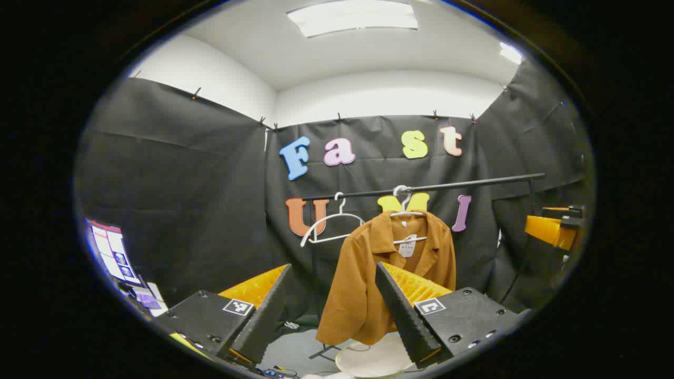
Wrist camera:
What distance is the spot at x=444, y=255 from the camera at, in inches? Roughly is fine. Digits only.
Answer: 17
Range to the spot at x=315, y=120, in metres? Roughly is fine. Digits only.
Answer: 1.21
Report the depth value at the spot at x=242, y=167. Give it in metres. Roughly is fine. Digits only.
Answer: 0.96
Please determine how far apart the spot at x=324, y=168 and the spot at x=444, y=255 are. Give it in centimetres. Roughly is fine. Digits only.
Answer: 92
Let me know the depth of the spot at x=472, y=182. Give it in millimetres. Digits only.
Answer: 337
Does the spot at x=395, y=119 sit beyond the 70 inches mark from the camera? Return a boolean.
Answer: False
